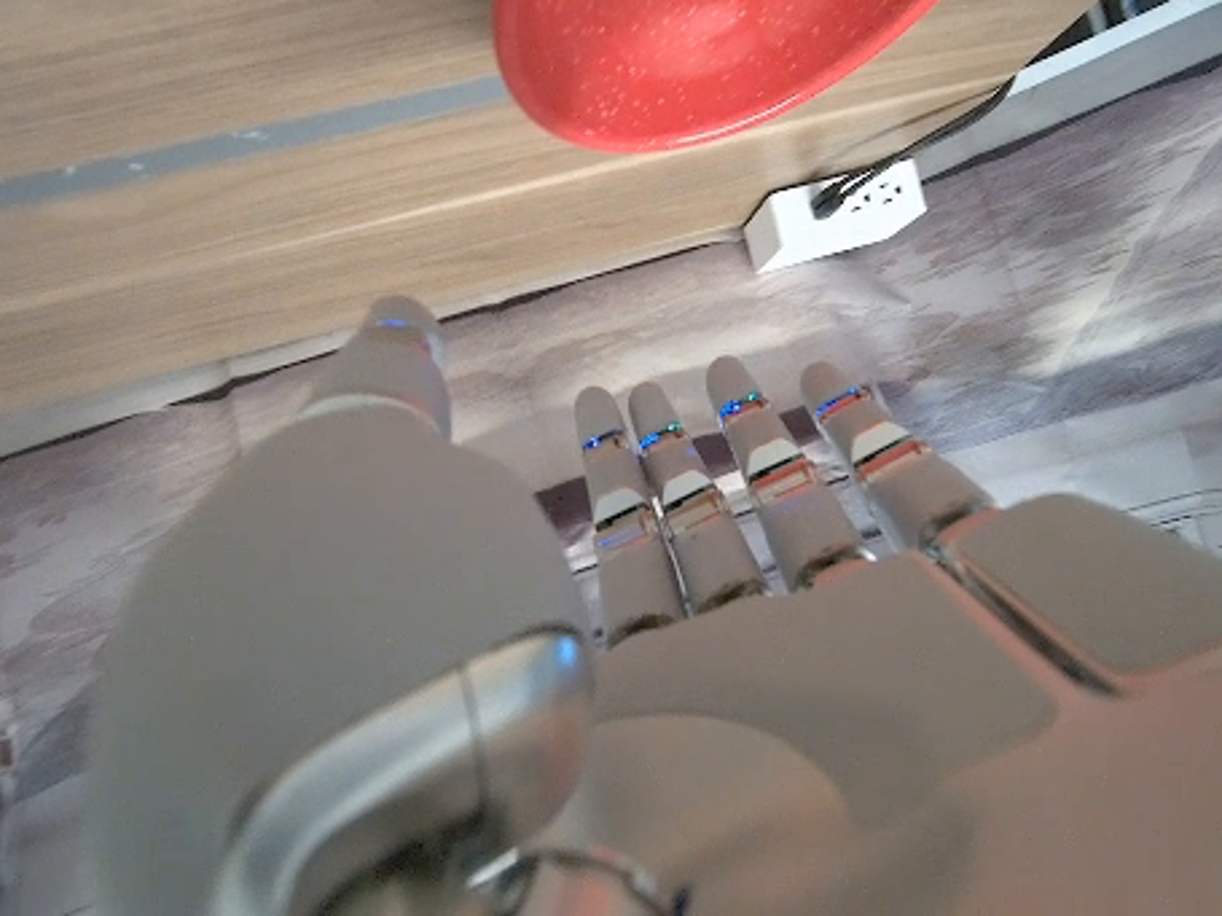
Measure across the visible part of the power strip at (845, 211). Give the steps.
Physical span ~ 14.8 cm
Edge pixels: (748, 239), (919, 191)
Span in the image = sqrt((919 - 748)**2 + (239 - 191)**2) = 178 px
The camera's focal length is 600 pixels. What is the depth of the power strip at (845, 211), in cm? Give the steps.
Distance = focal length * physical span / span in the image = 600 * 14.8 / 178 = 49.9 cm
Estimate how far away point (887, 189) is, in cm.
50.7
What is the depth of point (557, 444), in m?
0.49
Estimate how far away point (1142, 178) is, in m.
0.53
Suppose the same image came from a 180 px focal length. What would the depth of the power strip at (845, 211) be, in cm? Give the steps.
Distance = focal length * physical span / span in the image = 180 * 14.8 / 178 = 15.0 cm
